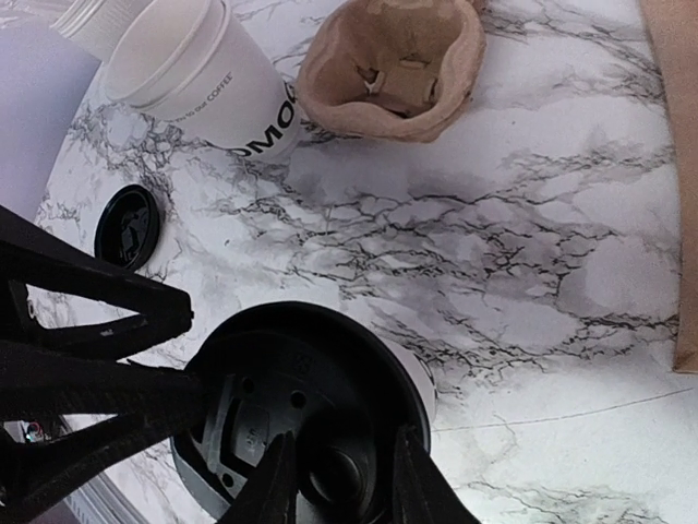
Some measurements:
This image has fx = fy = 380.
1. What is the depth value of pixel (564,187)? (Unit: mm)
Roughly 188 mm from the viewpoint.
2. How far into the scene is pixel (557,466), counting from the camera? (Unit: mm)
It's 160 mm away.
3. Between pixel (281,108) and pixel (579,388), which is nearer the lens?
pixel (579,388)
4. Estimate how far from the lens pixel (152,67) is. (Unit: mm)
It's roughly 158 mm from the lens.
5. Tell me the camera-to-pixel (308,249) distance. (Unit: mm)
It's roughly 247 mm from the lens.
